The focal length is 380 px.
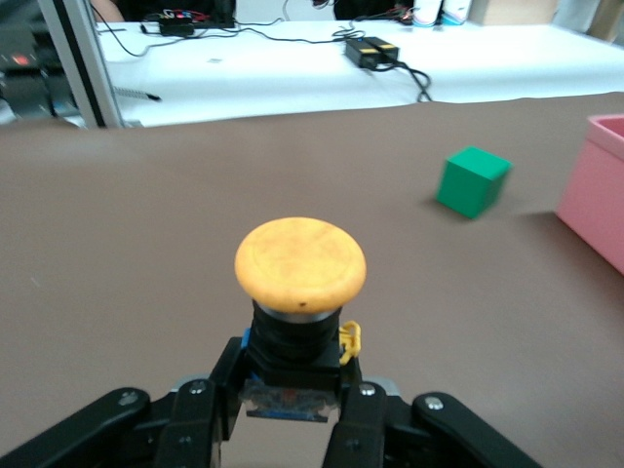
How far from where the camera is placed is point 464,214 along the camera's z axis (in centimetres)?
38.1

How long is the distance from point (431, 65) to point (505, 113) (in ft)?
0.816

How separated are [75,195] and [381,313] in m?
0.330

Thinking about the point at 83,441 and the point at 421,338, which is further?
the point at 421,338

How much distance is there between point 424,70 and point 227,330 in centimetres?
67.9

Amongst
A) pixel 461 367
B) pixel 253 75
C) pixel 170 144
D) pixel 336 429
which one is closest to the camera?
pixel 336 429

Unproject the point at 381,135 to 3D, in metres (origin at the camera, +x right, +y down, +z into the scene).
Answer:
(0.091, -0.141, 0.516)

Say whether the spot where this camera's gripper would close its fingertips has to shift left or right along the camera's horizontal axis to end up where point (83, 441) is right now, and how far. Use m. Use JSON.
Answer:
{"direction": "left", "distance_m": 0.048}

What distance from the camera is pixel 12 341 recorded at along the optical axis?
0.835ft

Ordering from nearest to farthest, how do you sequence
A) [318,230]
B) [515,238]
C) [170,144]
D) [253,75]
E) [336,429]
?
[336,429], [318,230], [515,238], [170,144], [253,75]

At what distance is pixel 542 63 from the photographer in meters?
0.808

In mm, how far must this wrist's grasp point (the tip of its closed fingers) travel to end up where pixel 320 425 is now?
75

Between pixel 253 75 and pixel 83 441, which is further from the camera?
pixel 253 75

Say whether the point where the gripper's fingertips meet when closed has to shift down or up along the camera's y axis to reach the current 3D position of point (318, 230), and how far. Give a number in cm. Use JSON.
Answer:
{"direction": "up", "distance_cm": 6.5}

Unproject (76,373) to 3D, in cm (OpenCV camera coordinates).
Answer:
(-15.2, 8.7, 23.9)

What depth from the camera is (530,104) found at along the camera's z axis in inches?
24.47

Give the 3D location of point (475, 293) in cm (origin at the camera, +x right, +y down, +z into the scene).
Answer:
(12.9, 4.5, 30.3)

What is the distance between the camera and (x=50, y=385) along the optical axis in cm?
23.2

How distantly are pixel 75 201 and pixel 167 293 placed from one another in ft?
0.569

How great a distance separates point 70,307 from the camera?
0.913 feet

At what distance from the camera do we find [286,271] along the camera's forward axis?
0.106m

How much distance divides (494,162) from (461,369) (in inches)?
8.43

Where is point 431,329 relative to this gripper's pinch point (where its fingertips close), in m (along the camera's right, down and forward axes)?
(0.095, 0.004, 0.111)

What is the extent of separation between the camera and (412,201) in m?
0.398

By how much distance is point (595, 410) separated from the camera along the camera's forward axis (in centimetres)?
23.3

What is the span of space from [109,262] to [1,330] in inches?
3.27

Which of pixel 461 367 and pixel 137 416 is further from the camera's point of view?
pixel 461 367
